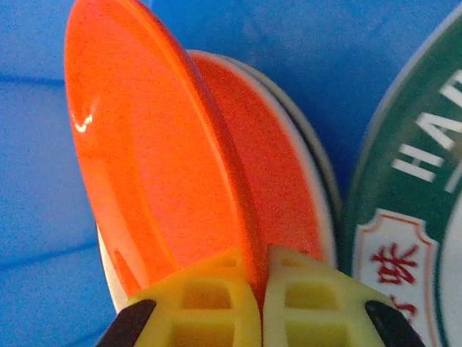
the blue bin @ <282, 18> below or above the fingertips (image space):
above
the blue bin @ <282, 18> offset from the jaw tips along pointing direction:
79 mm
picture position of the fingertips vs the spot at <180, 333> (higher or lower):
higher
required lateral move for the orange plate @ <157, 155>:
left
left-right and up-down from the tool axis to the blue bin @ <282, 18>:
9 mm right and 57 mm up
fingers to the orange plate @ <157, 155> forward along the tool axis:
59 mm
